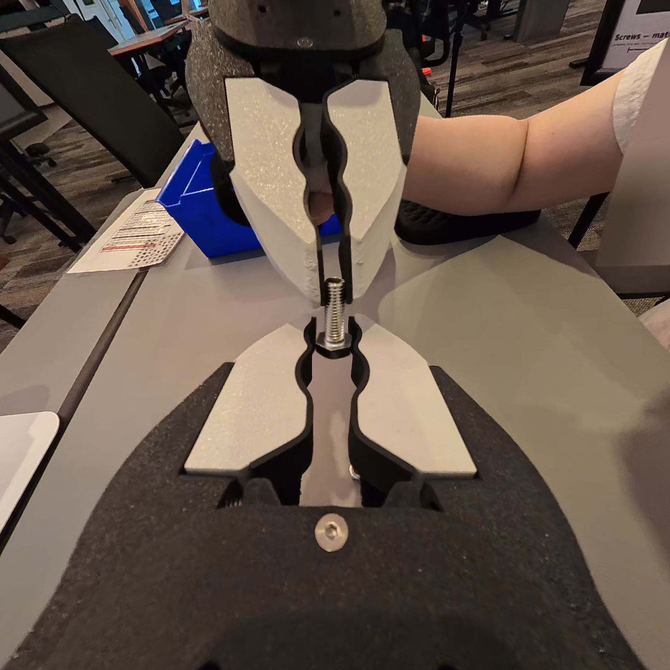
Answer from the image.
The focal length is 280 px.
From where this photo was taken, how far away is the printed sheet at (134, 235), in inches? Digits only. 20.8
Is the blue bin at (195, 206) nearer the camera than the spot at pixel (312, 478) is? no
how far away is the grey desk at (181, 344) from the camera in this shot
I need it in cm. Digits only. 34.2
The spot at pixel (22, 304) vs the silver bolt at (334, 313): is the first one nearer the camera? no
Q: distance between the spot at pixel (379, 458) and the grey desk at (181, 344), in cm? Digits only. 33.8
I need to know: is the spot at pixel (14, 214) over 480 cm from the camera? no
